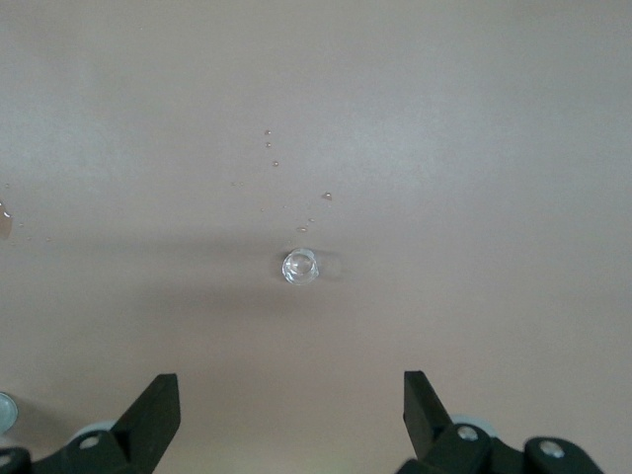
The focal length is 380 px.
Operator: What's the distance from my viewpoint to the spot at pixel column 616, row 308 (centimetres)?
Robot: 62.3
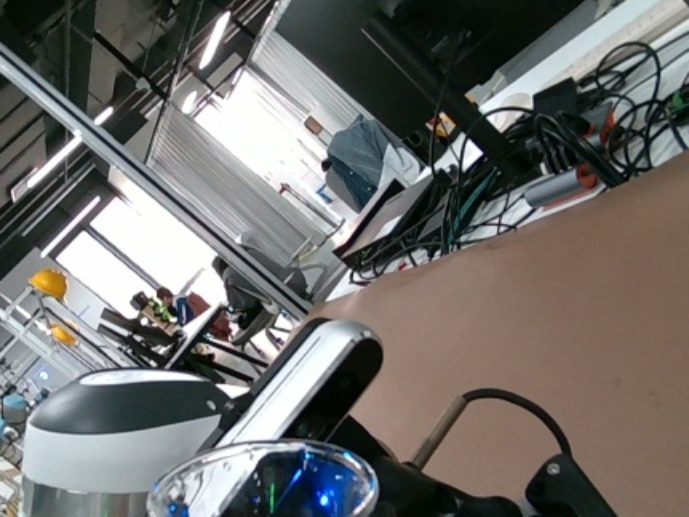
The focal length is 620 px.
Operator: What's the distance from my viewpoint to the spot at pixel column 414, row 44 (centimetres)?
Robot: 93.7
